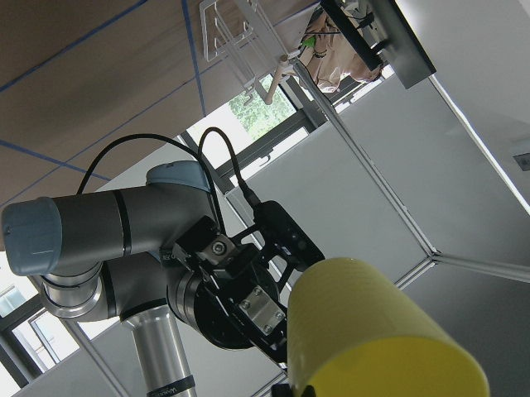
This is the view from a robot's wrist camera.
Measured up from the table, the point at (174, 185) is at 27 cm.
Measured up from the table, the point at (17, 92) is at 0 cm.
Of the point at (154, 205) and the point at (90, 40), the point at (154, 205) is higher.
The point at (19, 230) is 23 cm above the table.
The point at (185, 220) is 31 cm above the table.
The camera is 34 cm above the table.
